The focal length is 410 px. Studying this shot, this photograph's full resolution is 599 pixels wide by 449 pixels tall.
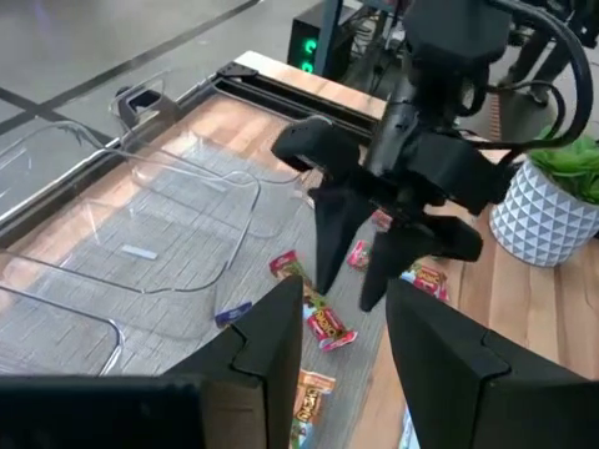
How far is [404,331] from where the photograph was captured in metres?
0.09

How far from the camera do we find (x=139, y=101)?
637mm

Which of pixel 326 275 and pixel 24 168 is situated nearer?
pixel 326 275

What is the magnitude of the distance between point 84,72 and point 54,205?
7.302ft

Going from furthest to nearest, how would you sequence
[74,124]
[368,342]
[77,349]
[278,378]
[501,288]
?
1. [74,124]
2. [501,288]
3. [368,342]
4. [77,349]
5. [278,378]

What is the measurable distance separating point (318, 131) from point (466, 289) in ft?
1.21

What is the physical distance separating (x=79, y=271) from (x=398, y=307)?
444 millimetres

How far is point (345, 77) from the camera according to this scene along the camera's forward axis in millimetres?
2165

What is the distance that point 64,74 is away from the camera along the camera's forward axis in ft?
7.56

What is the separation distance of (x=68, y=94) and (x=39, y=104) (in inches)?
6.03

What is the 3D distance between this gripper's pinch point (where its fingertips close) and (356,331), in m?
0.36

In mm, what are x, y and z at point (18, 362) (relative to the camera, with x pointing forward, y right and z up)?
(373, -256, -126)

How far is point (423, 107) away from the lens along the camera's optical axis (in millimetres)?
302

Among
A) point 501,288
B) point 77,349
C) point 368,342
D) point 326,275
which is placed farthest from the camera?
point 501,288

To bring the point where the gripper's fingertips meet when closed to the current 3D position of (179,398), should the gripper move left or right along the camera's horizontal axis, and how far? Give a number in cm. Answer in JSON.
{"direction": "left", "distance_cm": 2.5}

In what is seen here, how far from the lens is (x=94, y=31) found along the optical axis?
106.70 inches

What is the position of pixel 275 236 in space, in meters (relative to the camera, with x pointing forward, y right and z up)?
(0.535, -0.031, -0.016)

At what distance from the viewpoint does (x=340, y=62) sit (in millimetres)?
2232

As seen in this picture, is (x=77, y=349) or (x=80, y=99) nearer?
(x=77, y=349)

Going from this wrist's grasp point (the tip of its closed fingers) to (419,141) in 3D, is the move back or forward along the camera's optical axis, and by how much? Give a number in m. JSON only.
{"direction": "forward", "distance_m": 0.184}

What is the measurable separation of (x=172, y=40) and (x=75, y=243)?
2.72 m

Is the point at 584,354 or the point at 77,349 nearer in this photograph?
the point at 77,349

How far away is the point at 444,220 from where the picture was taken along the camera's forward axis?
33.2 cm

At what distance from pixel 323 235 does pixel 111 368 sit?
0.810 ft

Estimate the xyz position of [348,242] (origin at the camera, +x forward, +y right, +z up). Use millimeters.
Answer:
(291, 36, -13)

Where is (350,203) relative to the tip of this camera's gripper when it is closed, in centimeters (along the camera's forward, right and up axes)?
(17.6, 2.2, 3.5)

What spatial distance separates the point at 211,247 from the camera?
1.654ft
